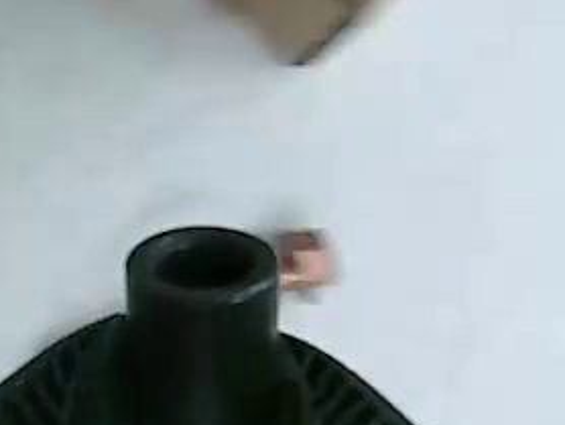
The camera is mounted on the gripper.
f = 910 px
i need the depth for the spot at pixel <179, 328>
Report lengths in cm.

11.8

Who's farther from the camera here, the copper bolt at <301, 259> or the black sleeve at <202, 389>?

copper bolt

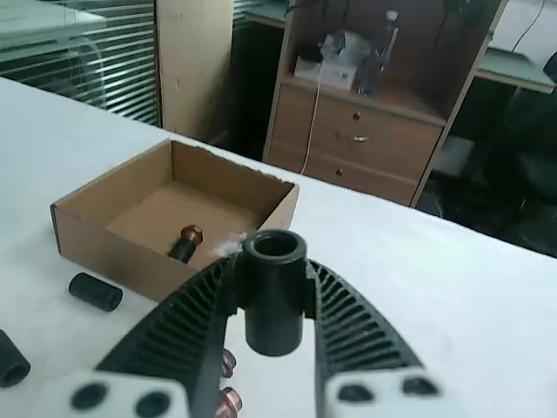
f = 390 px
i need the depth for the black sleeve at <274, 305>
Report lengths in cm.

12.6

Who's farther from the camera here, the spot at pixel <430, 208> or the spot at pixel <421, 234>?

spot at pixel <430, 208>

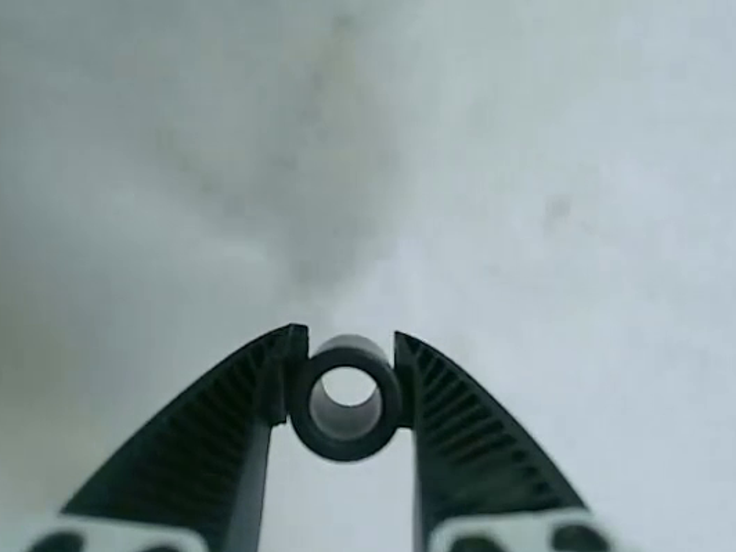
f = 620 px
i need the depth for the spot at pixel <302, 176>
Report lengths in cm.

13.2

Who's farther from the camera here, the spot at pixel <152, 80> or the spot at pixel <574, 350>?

spot at pixel <574, 350>

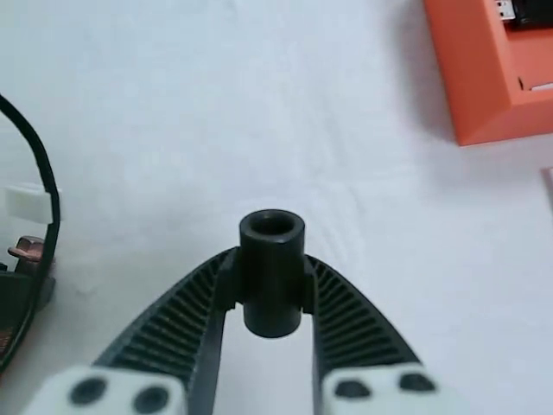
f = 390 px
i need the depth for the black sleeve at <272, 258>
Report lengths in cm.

11.9

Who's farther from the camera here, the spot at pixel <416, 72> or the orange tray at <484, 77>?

spot at pixel <416, 72>

